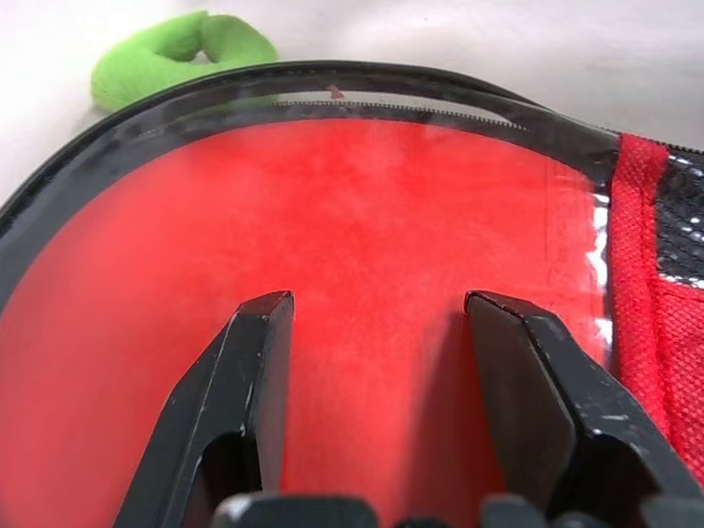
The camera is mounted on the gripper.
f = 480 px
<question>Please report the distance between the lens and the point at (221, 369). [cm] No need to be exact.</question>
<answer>Its depth is about 7cm.</answer>
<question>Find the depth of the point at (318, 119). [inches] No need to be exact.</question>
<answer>The camera is 6in from the point at (318, 119).</answer>
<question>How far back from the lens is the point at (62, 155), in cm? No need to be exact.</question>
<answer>Approximately 13cm.</answer>
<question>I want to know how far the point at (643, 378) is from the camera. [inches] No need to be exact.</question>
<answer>4in from the camera.</answer>
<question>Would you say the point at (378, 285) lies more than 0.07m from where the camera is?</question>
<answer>Yes</answer>
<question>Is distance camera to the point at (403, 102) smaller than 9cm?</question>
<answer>No</answer>
